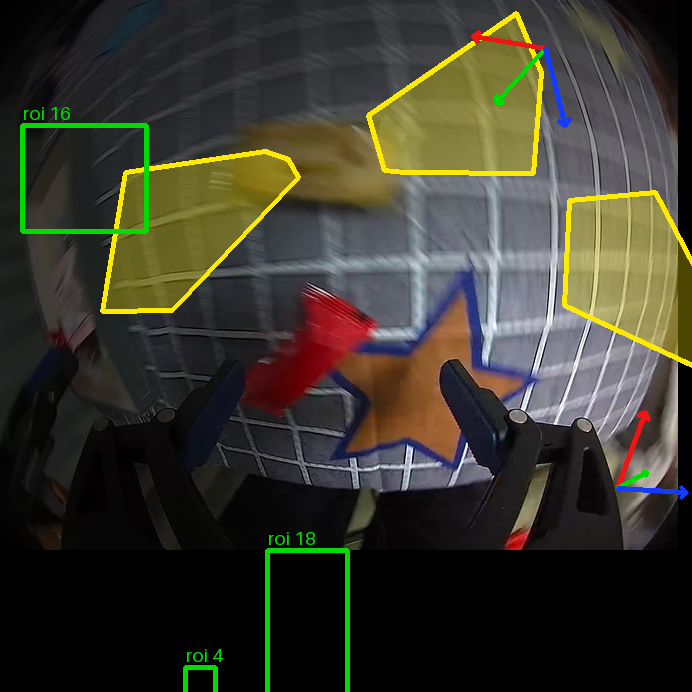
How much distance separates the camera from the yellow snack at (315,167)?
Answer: 112mm.
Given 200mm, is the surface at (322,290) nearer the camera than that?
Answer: Yes.
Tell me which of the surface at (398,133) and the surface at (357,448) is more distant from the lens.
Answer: The surface at (357,448).
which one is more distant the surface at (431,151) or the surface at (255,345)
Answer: The surface at (255,345).
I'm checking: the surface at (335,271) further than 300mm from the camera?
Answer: No.
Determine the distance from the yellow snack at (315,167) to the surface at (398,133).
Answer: 46mm.
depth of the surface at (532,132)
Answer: 97mm.
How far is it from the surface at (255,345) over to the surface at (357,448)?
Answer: 112mm.
